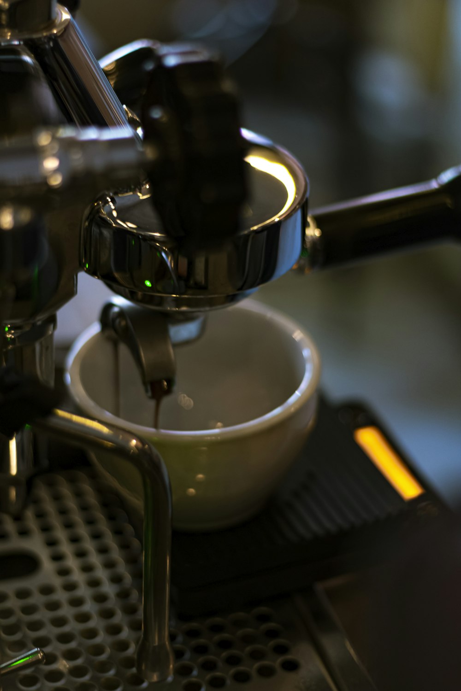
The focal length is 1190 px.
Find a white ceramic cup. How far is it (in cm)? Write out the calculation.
Location: (211, 412)
Edges: (86, 414), (314, 397)
Size in the image = √((314 − 86)² + (414 − 397)²) = 229 px
Physical size ≈ 8.2 cm
Depth = focal length × physical size / size in the image = 1190 × 8.2 / 229 = 42.6 cm
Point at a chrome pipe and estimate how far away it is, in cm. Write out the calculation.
Location: (153, 528)
Edges: (105, 424), (169, 675)
Size in the image = √((169 − 105)² + (675 − 424)²) = 259 px
Physical size ≈ 7.5 cm
Depth = focal length × physical size / size in the image = 1190 × 7.5 / 259 = 34.5 cm
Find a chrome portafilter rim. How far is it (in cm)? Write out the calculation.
Location: (213, 271)
Edges: (88, 273), (304, 208)
Size in the image = √((304 − 88)² + (273 − 208)²) = 226 px
Physical size ≈ 6.5 cm
Depth = focal length × physical size / size in the image = 1190 × 6.5 / 226 = 34.2 cm
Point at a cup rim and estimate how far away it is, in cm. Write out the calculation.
Location: (203, 434)
Edges: (73, 396), (319, 376)
Size in the image = √((319 − 73)² + (396 − 376)²) = 247 px
Physical size ≈ 8.5 cm
Depth = focal length × physical size / size in the image = 1190 × 8.5 / 247 = 41.0 cm
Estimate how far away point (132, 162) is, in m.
0.29
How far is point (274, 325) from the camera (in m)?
0.45
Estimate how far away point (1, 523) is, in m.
0.43
